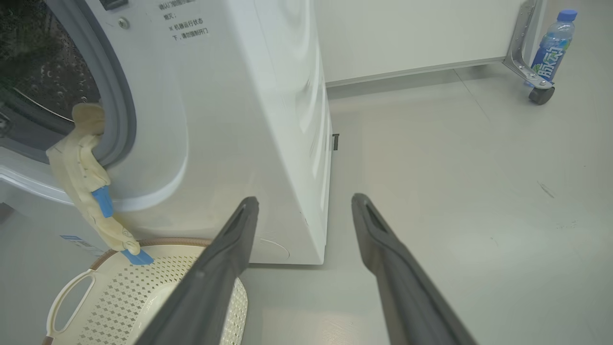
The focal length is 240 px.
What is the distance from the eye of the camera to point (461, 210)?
48.1 centimetres

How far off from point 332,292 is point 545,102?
773 mm

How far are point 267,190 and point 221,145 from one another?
0.08 m

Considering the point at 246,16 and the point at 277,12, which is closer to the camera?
the point at 246,16

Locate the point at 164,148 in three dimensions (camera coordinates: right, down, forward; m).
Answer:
(-0.174, -0.028, 0.287)

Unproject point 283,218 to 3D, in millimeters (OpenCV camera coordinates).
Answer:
(-31, 66, 330)

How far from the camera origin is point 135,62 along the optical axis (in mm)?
208

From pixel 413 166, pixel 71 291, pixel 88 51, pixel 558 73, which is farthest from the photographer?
pixel 558 73

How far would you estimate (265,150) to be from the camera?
23.8cm

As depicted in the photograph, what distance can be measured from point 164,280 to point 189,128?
1.471ft

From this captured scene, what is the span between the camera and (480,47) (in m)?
0.67

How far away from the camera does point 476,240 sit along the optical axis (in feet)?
1.42

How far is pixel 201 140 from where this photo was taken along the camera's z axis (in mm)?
239

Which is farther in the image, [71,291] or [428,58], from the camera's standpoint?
[428,58]

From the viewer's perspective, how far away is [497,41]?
65.4 cm

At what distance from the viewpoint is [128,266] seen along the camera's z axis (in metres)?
0.46

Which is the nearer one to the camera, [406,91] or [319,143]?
[319,143]

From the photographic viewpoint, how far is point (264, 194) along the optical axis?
29.2 cm

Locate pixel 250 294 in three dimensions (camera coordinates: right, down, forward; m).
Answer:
(-0.109, 0.243, 0.459)

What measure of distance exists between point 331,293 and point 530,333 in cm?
30.0

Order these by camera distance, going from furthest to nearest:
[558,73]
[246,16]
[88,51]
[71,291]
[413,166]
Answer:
[558,73]
[413,166]
[71,291]
[88,51]
[246,16]

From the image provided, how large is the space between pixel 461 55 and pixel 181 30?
80.6cm
